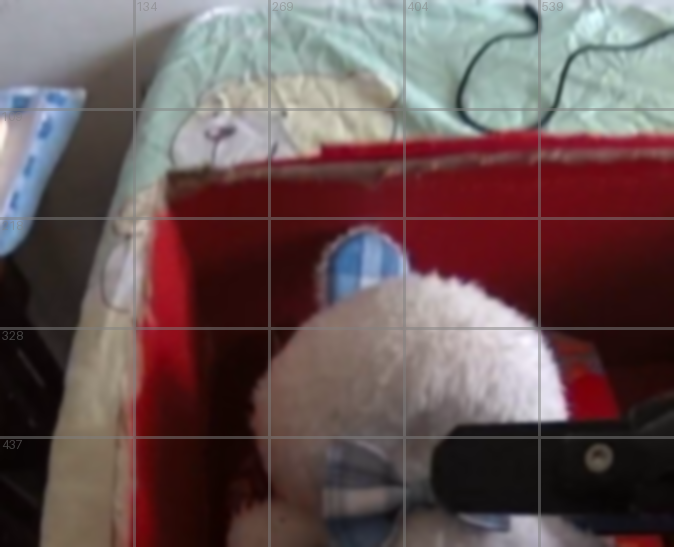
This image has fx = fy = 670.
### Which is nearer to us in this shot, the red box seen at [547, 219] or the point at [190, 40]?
The red box seen at [547, 219]

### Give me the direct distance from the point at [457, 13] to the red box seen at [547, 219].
380 mm

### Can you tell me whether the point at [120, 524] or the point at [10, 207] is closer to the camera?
The point at [120, 524]

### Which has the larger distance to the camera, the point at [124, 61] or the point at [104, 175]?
The point at [104, 175]

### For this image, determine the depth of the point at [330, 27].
524 mm

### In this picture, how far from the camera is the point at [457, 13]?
536 mm

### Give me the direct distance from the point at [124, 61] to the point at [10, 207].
230 mm

